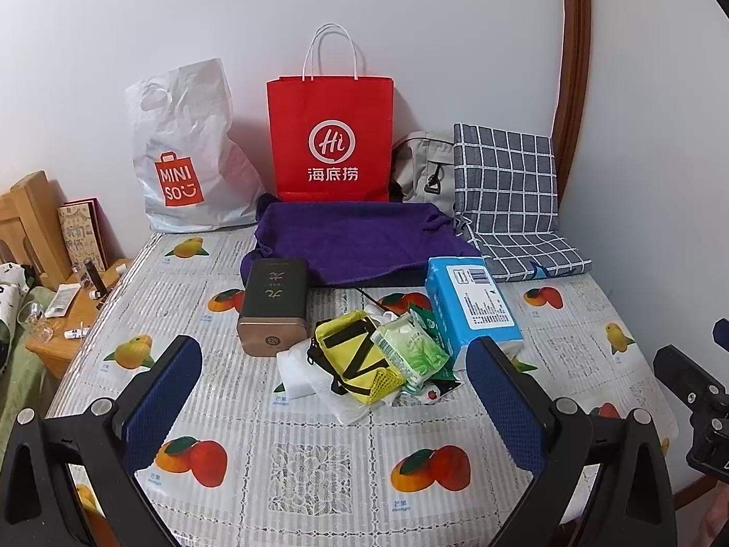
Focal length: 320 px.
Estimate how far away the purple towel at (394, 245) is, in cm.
54.1
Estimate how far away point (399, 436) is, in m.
0.284
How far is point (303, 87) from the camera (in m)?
0.506
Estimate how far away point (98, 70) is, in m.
0.515
